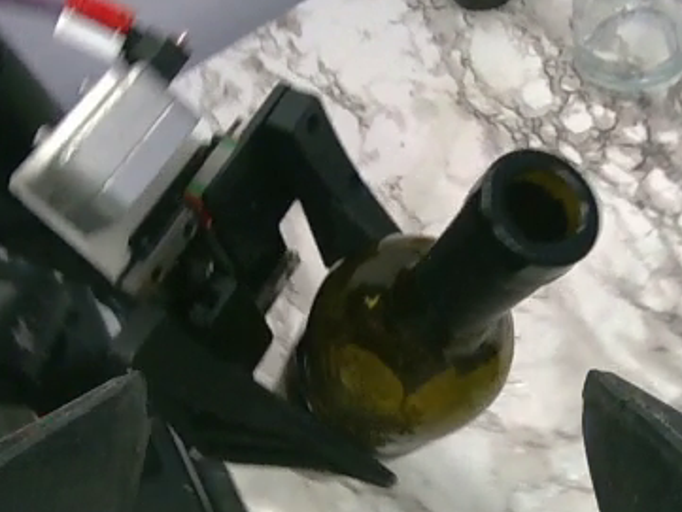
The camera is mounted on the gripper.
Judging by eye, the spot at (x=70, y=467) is 11.5 centimetres from the camera.
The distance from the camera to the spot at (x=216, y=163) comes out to 26.7 centimetres.
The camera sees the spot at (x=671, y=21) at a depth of 51.2 centimetres.
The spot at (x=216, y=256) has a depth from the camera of 29.2 centimetres.
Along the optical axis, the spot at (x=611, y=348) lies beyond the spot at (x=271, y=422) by 20.6 centimetres.
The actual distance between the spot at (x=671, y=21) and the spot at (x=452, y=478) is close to 35.1 centimetres.
